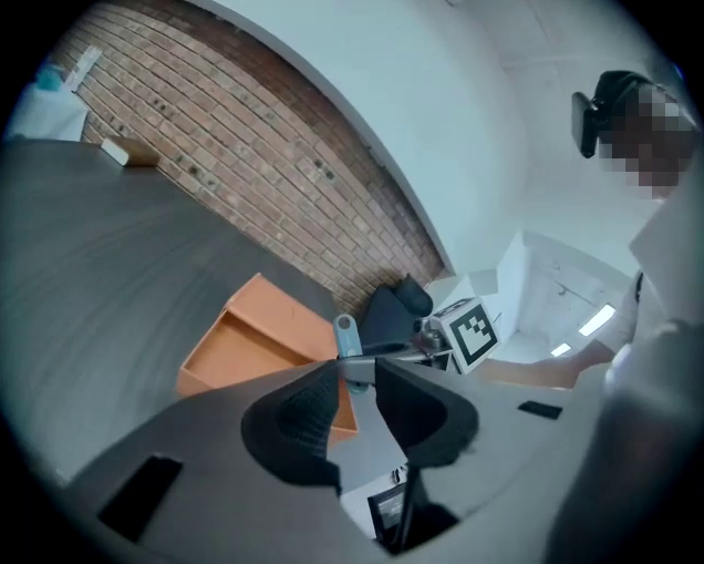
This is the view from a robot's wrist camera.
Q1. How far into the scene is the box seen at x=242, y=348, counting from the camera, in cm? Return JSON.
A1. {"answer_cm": 24}

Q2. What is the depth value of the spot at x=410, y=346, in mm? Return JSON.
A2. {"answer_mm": 197}

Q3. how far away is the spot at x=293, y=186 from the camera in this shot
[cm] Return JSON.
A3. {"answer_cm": 62}

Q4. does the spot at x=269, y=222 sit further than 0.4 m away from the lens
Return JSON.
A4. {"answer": true}

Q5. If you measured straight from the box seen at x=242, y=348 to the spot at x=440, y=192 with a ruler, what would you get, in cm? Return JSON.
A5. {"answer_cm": 100}

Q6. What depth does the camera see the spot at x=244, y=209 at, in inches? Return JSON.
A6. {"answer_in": 23}

